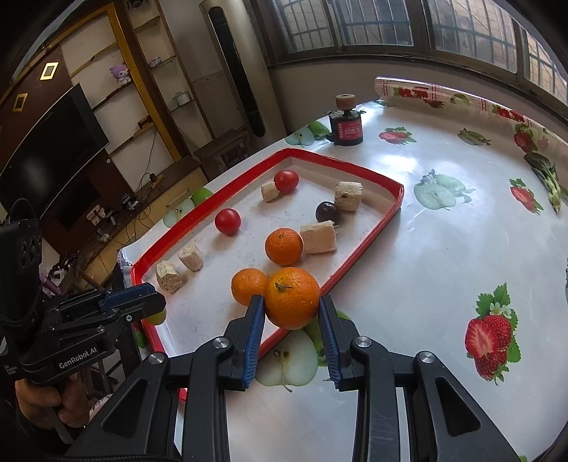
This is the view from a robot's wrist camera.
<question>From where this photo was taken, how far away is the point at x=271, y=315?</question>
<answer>11.4 cm</answer>
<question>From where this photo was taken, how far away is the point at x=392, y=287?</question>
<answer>17.7 cm</answer>
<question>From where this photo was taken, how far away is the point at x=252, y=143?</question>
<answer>194.4 cm</answer>
